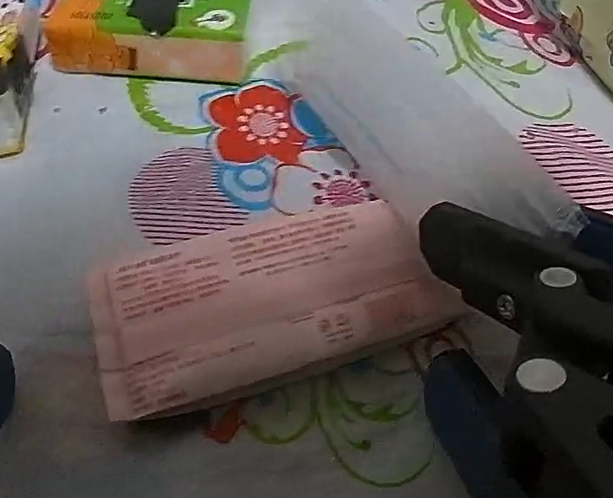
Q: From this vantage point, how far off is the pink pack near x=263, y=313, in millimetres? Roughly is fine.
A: 122 mm
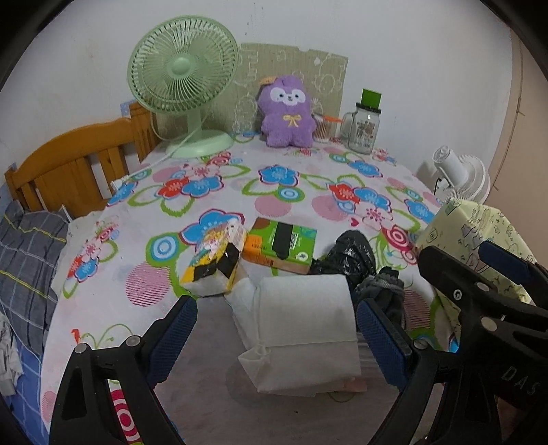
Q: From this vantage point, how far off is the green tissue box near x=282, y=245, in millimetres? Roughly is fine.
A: 219 mm
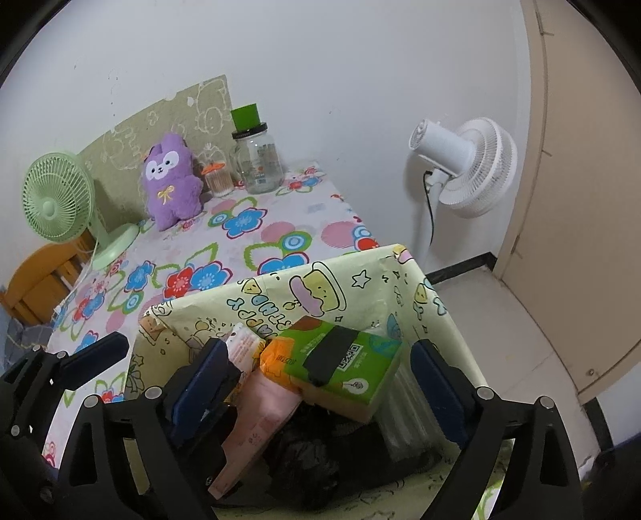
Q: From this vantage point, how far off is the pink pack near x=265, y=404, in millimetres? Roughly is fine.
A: 130 mm
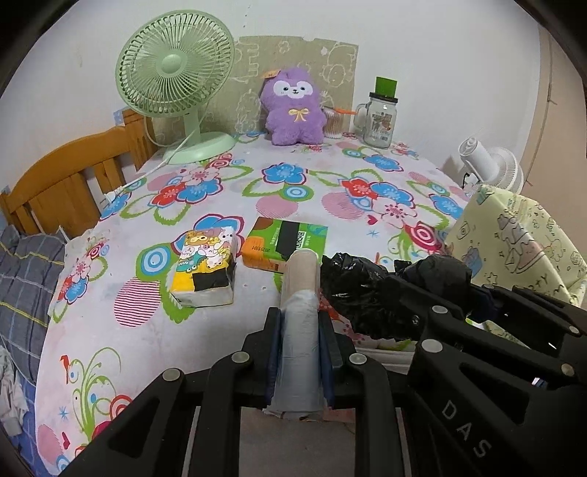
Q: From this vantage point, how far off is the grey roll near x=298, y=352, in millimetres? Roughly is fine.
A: 96 mm
